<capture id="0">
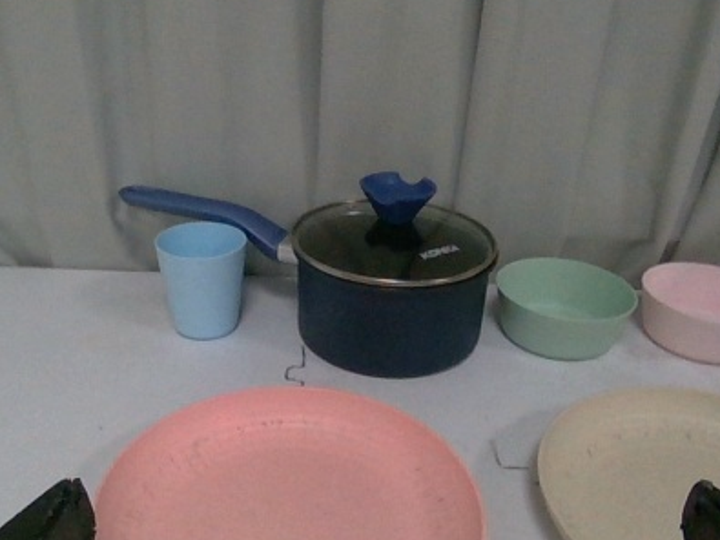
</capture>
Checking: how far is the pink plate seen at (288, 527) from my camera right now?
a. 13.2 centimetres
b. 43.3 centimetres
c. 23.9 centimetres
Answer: b
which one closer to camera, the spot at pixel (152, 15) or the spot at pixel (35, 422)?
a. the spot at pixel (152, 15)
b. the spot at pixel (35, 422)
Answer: b
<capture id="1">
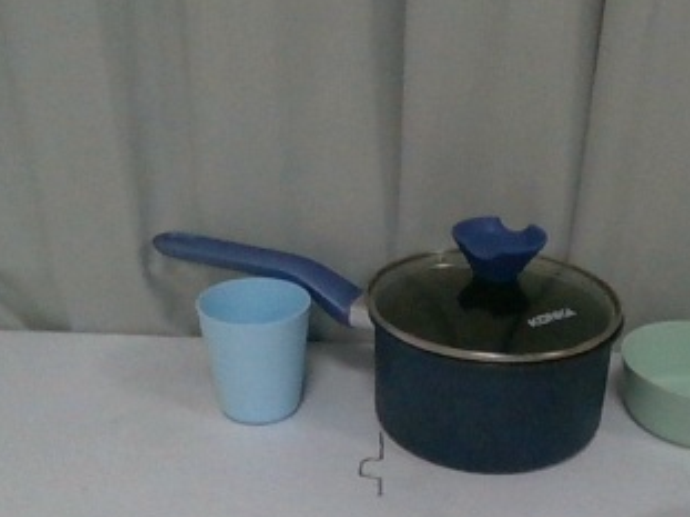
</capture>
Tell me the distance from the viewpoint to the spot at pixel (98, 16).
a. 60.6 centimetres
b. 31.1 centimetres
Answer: a
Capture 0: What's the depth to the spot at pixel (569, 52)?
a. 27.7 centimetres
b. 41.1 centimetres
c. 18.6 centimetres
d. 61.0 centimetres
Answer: d
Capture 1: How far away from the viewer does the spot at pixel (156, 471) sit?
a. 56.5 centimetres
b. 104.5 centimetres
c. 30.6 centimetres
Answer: a
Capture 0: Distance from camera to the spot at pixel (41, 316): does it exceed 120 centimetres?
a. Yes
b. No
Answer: b
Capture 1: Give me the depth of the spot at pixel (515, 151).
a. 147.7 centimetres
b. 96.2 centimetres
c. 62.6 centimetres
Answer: c
